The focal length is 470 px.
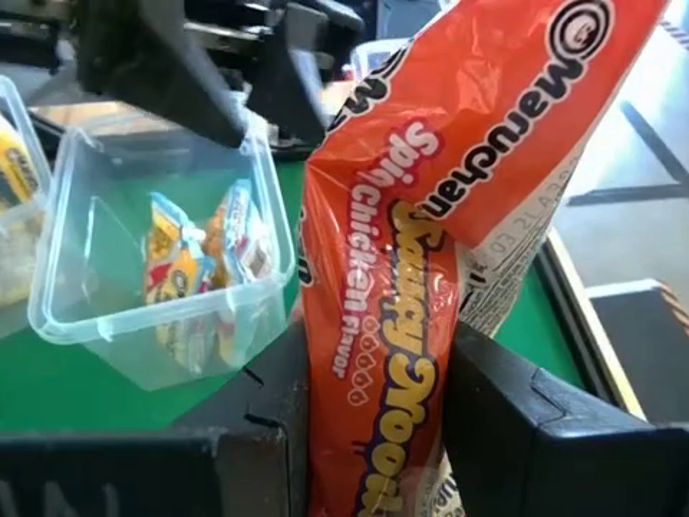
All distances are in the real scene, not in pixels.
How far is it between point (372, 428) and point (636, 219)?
6.080ft

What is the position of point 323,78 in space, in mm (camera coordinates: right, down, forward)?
(-13, -111, 287)

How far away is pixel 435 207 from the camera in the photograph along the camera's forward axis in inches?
3.29

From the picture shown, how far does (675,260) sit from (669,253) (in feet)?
0.10

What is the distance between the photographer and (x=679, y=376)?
1.25 meters

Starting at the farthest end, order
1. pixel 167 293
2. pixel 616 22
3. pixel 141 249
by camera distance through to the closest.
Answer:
pixel 141 249 > pixel 167 293 > pixel 616 22

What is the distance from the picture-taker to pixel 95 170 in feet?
1.52

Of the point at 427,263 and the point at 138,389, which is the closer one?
the point at 427,263

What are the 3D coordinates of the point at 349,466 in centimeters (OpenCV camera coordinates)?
(0.1, 3.6, 8.0)

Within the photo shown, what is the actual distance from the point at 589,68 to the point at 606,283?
1.60 metres

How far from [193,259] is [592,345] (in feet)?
1.21

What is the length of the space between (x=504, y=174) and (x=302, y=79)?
16.0 cm

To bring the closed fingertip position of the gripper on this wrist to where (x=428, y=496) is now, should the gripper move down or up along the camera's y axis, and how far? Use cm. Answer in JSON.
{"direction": "down", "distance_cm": 2.6}

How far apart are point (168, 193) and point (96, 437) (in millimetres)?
562

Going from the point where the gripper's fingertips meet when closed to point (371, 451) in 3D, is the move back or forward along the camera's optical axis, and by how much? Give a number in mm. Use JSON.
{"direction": "back", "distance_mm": 30}

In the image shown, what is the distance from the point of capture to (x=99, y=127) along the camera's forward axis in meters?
0.47

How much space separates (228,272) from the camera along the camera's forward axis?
0.38 meters

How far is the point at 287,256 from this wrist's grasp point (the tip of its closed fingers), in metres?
0.25

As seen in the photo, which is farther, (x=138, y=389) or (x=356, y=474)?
(x=138, y=389)

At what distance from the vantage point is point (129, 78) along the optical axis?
19.1 centimetres

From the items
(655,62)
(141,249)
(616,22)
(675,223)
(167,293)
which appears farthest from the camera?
(655,62)

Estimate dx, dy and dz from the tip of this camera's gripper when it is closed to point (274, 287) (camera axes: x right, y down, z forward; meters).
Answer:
(-0.059, 0.003, 0.222)

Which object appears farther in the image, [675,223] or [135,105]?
[675,223]

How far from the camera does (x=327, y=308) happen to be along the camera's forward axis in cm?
7.9

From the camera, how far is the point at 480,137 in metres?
0.08

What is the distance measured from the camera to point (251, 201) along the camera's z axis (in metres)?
0.46

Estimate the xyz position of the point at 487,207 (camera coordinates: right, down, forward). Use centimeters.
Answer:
(2.5, -0.9, 8.3)
